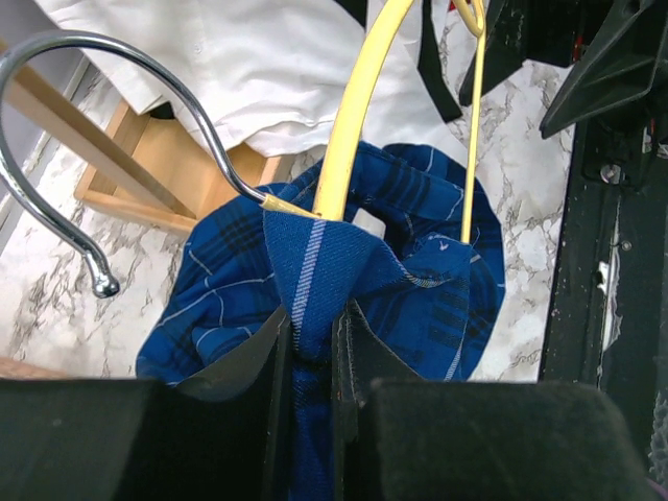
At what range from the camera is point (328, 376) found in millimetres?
120

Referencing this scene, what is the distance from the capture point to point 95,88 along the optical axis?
0.610 metres

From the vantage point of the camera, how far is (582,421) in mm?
31

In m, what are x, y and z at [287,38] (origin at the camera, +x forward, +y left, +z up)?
(0.499, 0.062, 0.268)

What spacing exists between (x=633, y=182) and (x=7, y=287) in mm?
828

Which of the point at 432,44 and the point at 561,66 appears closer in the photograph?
the point at 561,66

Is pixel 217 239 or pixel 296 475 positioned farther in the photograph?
pixel 217 239

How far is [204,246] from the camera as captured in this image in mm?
478

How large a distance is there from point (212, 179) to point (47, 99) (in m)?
0.259

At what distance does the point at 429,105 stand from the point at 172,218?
357 millimetres

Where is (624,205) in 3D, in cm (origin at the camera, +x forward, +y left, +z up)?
(52.3, -37.1, 6.6)

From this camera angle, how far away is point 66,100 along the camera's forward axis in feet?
1.017

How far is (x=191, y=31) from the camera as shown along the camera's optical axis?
1.651ft

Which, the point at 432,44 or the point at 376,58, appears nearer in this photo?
the point at 376,58

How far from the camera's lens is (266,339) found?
0.331 feet

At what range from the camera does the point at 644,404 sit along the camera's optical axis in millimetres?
458

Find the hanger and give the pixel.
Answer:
[350,125]

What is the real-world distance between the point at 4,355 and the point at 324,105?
0.511 metres

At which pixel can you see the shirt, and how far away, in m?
(406, 272), 0.147 m
